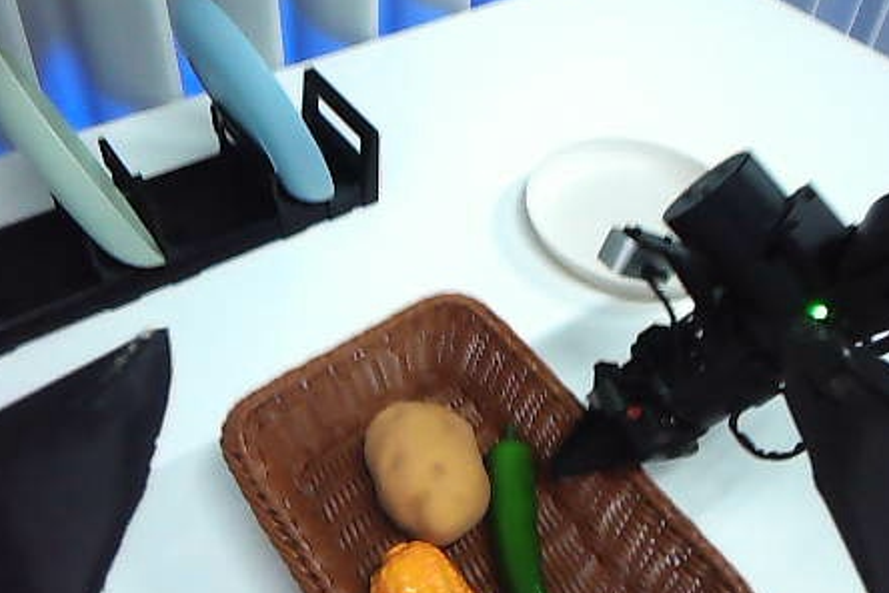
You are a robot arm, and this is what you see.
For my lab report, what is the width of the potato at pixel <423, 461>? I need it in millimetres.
roughly 66 mm

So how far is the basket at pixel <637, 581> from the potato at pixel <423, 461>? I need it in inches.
roughly 5.6 in

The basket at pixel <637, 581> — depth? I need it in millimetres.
roughly 535 mm

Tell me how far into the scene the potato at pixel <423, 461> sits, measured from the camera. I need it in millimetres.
roughly 546 mm

